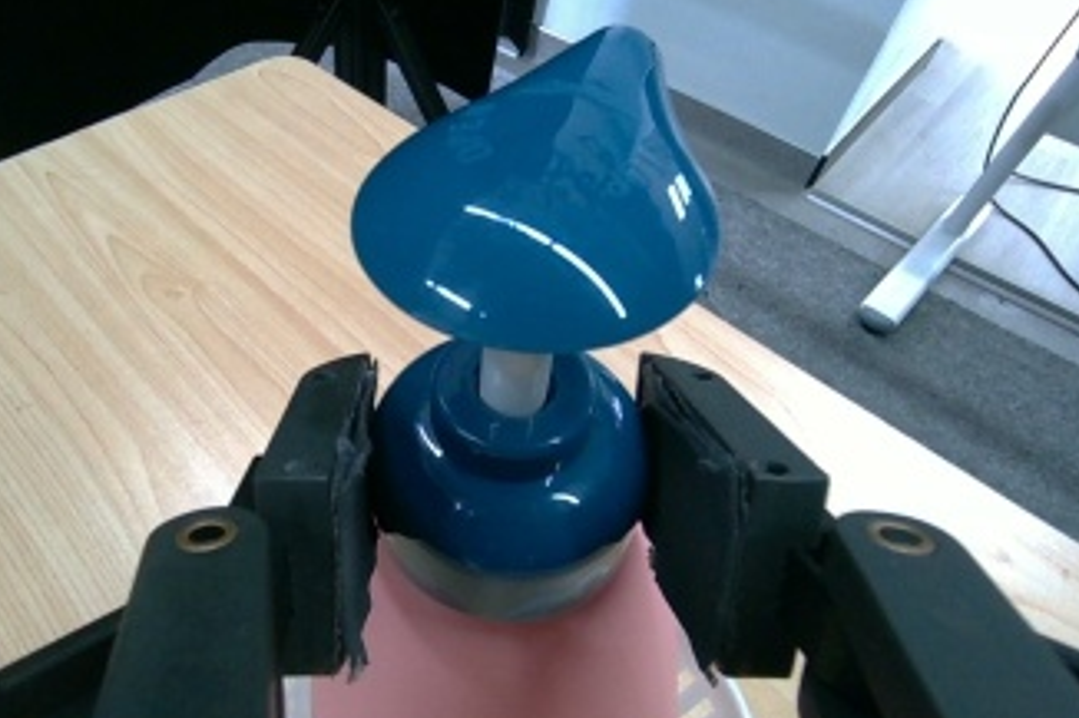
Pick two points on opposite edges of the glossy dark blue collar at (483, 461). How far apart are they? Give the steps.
Physical size ≈ 3.2 cm
Edge pixels: (375, 461), (640, 461)
Size in pixels = 640 − 375 = 265 px
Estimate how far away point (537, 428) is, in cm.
7.6
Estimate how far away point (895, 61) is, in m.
1.491
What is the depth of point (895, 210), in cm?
147.3
